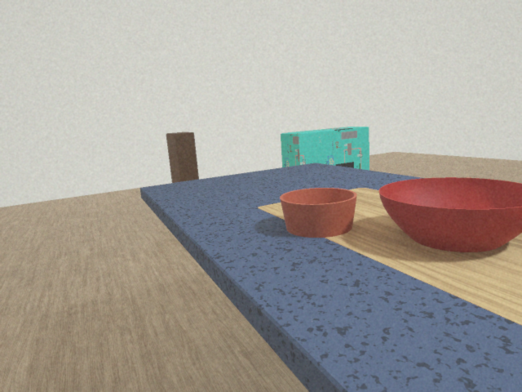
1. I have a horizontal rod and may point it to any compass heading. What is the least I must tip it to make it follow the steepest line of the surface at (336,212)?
82 deg
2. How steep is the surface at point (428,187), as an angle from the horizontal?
69 deg
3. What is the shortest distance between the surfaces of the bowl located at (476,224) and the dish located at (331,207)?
1.2 inches
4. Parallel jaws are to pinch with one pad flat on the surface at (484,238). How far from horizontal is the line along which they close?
38 deg
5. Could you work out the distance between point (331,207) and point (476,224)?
6.1 inches
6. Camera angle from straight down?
78 deg
